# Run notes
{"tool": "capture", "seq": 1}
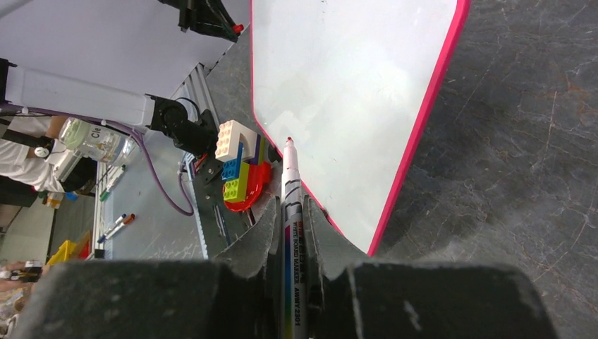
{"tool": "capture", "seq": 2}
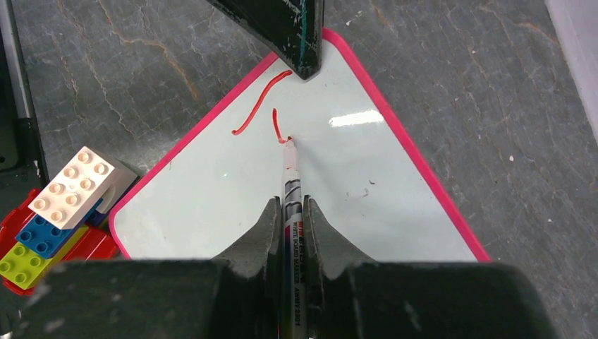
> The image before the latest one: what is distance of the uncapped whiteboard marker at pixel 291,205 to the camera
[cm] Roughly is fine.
14 cm
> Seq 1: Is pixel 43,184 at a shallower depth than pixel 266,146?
no
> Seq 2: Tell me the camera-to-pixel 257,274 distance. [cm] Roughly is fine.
6 cm
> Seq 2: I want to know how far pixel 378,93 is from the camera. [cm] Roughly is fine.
17 cm
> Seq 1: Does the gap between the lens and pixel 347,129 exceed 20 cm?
yes
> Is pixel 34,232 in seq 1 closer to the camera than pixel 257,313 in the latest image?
no
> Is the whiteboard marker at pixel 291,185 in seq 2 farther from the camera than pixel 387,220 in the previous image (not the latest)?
no
